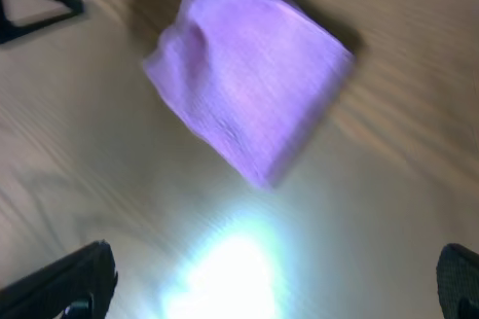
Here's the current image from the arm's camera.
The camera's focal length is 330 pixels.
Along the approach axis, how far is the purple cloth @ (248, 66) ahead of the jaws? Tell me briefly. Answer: 0.229 meters in the pointing direction.
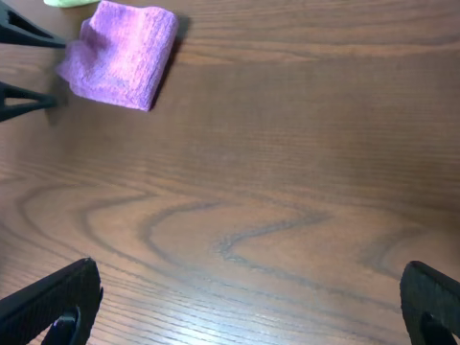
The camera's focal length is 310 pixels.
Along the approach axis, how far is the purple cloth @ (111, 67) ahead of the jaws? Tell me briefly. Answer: 0.370 meters in the pointing direction.
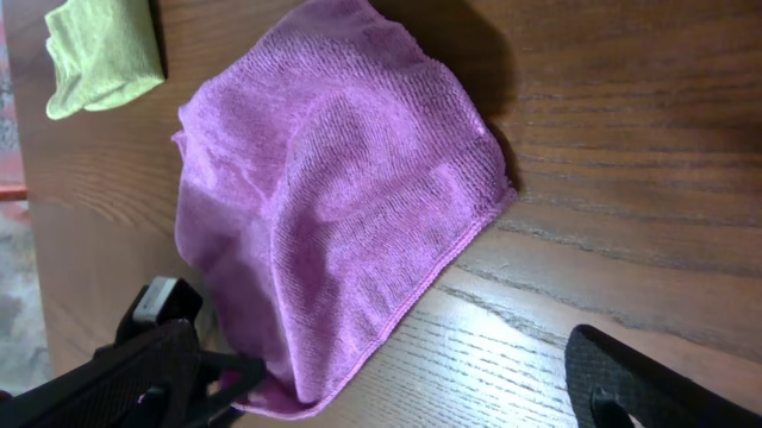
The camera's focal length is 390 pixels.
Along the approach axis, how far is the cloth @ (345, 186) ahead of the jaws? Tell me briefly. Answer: 0.111 meters in the pointing direction.
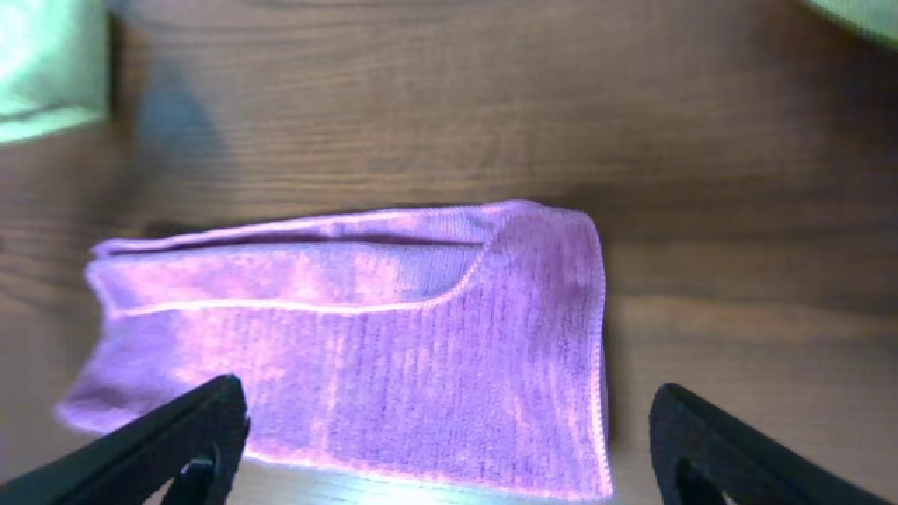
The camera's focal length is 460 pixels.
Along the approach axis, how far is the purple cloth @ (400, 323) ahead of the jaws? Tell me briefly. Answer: 0.126 meters in the pointing direction.
